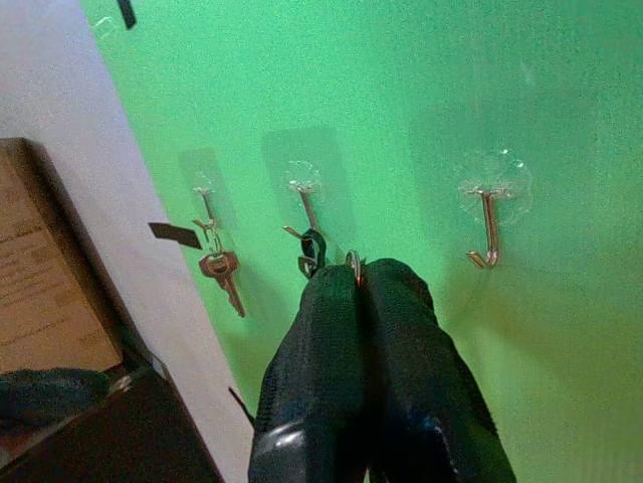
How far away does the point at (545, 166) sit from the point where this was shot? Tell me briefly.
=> The camera is separated from the point at (545, 166) by 10.0cm.
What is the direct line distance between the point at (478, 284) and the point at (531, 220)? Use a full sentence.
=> A straight line from the point at (478, 284) to the point at (531, 220) would be 2.9cm long.
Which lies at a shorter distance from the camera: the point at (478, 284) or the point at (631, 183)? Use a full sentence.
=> Measured from the camera, the closer of the point at (478, 284) and the point at (631, 183) is the point at (631, 183).
